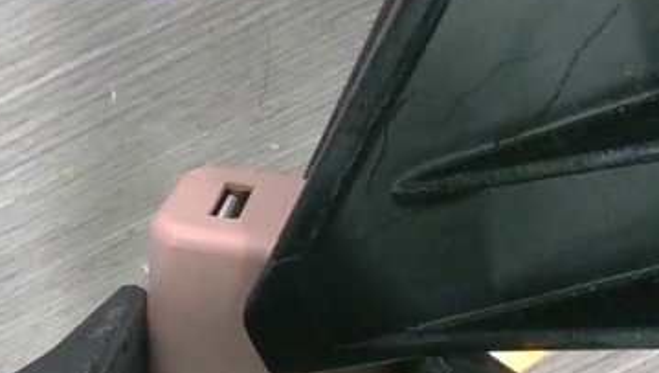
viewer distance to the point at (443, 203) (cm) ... 9.4
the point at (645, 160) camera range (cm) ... 8.1
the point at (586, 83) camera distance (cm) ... 8.4
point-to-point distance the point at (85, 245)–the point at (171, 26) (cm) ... 7.4
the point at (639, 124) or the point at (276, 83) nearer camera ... point at (639, 124)
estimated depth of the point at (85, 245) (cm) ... 24.6
